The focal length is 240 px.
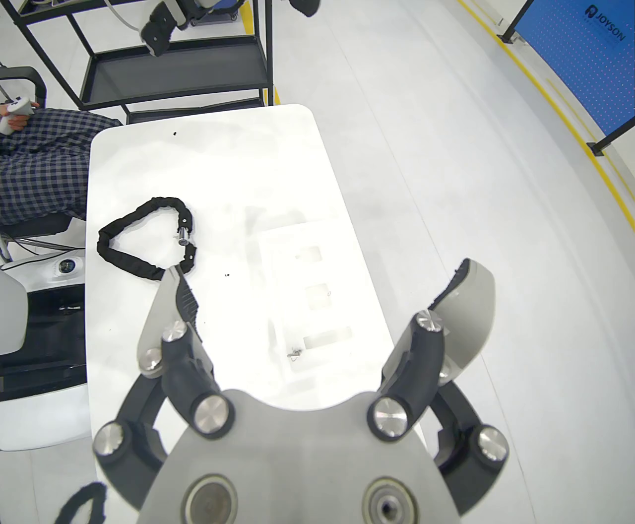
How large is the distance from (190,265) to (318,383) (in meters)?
0.356

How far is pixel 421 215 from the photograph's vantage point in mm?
1321

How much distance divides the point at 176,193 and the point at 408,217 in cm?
114.4

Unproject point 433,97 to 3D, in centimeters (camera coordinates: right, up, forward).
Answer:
(91.5, 113.9, 168.2)

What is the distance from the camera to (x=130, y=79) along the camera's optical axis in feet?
3.065

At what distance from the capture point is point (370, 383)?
467 mm

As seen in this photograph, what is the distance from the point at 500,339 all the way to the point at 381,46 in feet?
7.324

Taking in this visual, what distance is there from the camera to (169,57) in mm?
1004

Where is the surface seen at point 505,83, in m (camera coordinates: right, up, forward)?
(1.689, 1.441, 1.871)

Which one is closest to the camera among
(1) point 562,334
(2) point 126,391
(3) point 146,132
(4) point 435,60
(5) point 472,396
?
(2) point 126,391

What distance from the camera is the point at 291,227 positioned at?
52.4 centimetres

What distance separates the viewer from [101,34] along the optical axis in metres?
1.531

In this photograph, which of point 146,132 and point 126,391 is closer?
point 126,391

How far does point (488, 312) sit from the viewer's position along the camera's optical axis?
8.0 cm

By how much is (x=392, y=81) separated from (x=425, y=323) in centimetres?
212.8

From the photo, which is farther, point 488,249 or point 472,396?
point 488,249

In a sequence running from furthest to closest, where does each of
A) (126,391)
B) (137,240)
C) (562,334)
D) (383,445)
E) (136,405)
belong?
(562,334), (137,240), (126,391), (136,405), (383,445)

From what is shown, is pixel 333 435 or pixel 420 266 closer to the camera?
pixel 333 435

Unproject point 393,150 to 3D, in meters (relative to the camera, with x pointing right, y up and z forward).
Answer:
(0.521, 0.626, 1.457)

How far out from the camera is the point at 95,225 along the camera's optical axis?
1.672ft

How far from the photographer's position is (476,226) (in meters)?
1.341

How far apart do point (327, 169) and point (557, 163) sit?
2120mm

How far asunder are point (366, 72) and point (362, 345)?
76.76 inches
